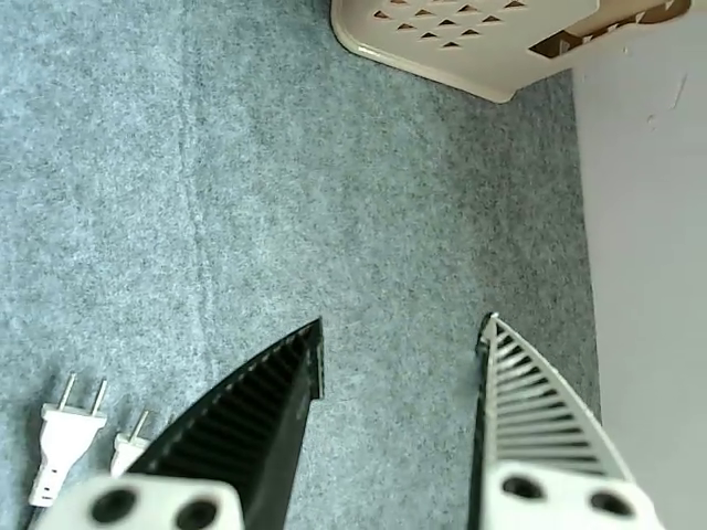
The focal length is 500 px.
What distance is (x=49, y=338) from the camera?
213 millimetres

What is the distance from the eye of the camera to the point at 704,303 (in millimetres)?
331

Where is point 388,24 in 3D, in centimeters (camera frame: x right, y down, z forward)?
(1.9, -13.0, 26.9)

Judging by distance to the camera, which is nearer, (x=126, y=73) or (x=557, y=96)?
(x=126, y=73)

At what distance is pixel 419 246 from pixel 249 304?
0.11 meters

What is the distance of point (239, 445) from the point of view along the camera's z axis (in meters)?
0.09

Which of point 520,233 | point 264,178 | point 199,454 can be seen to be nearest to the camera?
point 199,454

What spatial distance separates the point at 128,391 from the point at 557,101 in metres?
0.35

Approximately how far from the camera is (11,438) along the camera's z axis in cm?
20.4

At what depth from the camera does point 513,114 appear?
357mm

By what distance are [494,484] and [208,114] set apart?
0.23 meters

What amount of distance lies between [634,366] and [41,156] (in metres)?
0.40

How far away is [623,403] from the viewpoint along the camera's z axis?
0.38 metres

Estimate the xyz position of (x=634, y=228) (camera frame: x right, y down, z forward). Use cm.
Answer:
(20.6, -2.8, 36.8)

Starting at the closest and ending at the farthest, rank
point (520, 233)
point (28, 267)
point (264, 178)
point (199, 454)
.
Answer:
1. point (199, 454)
2. point (28, 267)
3. point (264, 178)
4. point (520, 233)

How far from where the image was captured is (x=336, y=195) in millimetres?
283

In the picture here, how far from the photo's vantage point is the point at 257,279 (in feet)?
0.84

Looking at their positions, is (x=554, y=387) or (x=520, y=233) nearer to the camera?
(x=554, y=387)

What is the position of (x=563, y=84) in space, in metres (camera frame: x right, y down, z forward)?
(0.162, -0.140, 0.386)

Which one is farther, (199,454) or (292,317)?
(292,317)

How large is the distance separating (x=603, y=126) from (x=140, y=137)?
0.33m

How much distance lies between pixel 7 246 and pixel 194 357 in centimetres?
9.1

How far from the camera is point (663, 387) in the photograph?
0.35 meters
